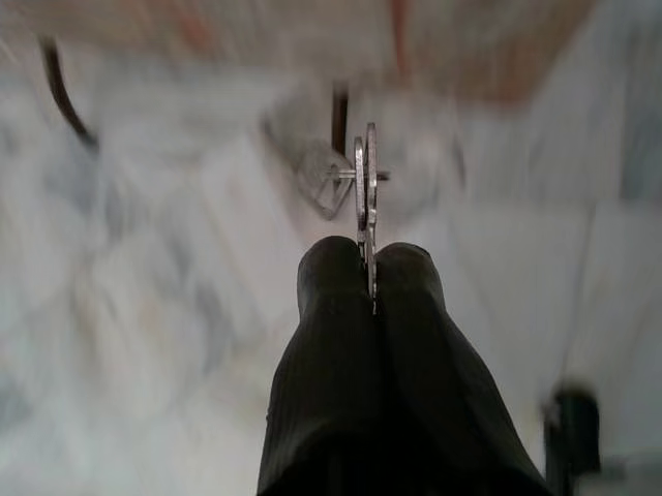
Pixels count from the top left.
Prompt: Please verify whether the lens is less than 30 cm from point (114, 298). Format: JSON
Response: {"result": false}

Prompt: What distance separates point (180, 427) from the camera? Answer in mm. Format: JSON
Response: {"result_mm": 660}

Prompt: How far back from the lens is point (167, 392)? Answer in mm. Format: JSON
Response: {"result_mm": 669}

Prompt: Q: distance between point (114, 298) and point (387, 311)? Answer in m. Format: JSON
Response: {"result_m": 0.761}

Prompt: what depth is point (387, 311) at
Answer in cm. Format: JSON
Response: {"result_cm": 7.0}

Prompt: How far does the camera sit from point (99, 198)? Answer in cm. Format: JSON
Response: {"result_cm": 77.6}

